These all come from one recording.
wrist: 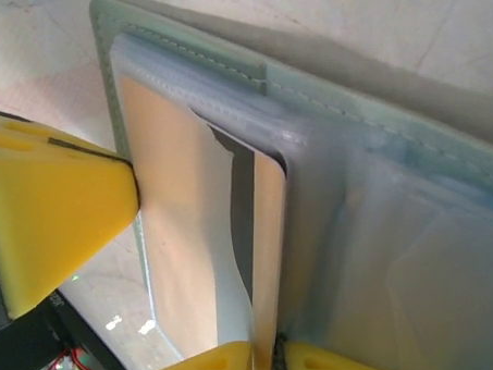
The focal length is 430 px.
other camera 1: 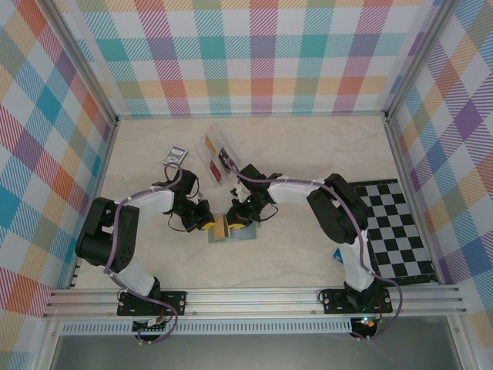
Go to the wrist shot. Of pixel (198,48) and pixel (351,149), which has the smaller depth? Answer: Pixel (351,149).
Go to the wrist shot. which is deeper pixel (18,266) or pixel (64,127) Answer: Pixel (64,127).
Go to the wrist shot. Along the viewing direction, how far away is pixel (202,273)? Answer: 105 millimeters.
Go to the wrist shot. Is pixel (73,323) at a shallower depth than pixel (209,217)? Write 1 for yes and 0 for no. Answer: 0
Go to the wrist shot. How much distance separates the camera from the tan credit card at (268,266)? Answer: 80 millimeters.
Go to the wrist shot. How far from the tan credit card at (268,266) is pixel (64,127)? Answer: 114 millimeters.
